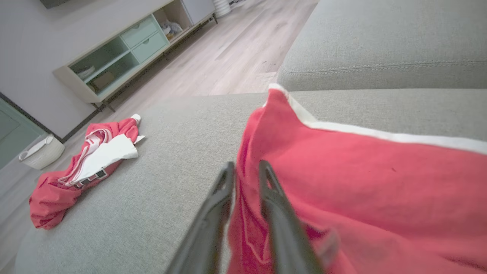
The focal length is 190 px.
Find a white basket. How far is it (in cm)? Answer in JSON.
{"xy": [40, 152], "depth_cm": 148.5}
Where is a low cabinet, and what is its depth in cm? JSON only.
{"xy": [114, 57], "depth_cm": 190.0}
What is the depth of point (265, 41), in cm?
157.6
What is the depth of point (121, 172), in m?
0.335
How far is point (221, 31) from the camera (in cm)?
231.5
